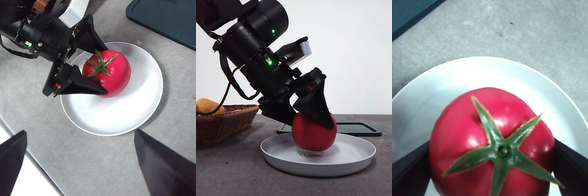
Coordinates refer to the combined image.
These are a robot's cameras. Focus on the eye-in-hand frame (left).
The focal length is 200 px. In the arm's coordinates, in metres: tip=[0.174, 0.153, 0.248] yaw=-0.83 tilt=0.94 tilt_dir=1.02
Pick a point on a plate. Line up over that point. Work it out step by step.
Plate: pixel (130, 115)
Going straight down, the gripper lands at: (131, 177)
Error right in the image ≈ 0.011 m
Error up in the image ≈ 0.095 m
Image right, in the arm's axes = (cos(yaw), sin(yaw)) = (cos(-0.83), sin(-0.83)) = (0.675, -0.738)
Image up, in the arm's axes = (-sin(yaw), cos(yaw)) = (0.738, 0.675)
Move = error right × image right + error up × image up = 0.011 × (0.675, -0.738) + 0.095 × (0.738, 0.675) = (0.078, 0.056) m
Goal = tip + move = (0.174, 0.153) + (0.078, 0.056) = (0.252, 0.209) m
Length of the move = √(0.078² + 0.056²) = 0.096 m
Already lined up (within 0.02 m)? 0.096 ≥ 0.02, so no
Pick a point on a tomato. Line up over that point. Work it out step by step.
Tomato: pixel (109, 73)
Going straight down, the gripper lands at: (131, 177)
Error right in the image ≈ -0.006 m
Error up in the image ≈ 0.138 m
Image right, in the arm's axes = (cos(yaw), sin(yaw)) = (cos(-0.83), sin(-0.83)) = (0.675, -0.738)
Image up, in the arm's axes = (-sin(yaw), cos(yaw)) = (0.738, 0.675)
Move = error right × image right + error up × image up = -0.006 × (0.675, -0.738) + 0.138 × (0.738, 0.675) = (0.098, 0.098) m
Goal = tip + move = (0.174, 0.153) + (0.098, 0.098) = (0.272, 0.251) m
Length of the move = √(0.098² + 0.098²) = 0.139 m
Already lined up (within 0.02 m)? 0.139 ≥ 0.02, so no
